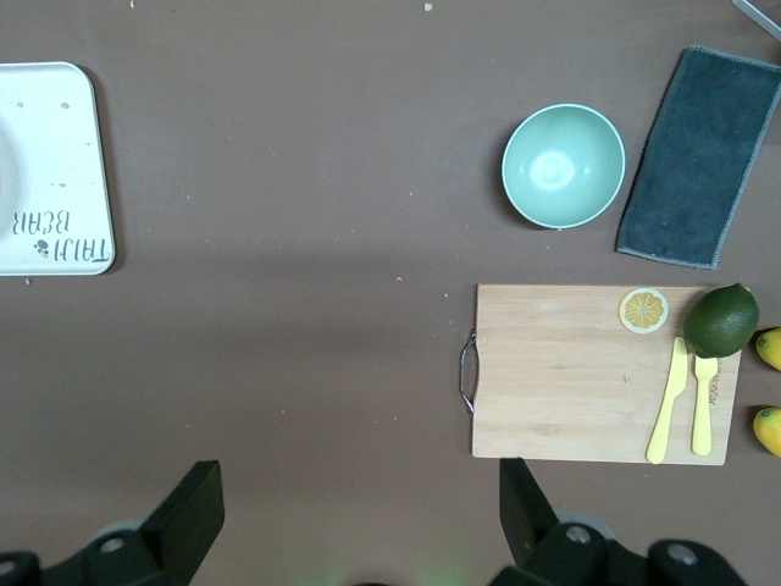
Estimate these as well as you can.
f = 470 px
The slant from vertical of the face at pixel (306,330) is 90°.
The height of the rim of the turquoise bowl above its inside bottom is 3.6 cm.
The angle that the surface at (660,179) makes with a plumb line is 89°.
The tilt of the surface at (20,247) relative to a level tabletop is 2°.
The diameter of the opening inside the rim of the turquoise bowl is 12.3 cm.
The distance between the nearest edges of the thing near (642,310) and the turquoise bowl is 11.0 cm.
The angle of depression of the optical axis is 78°.
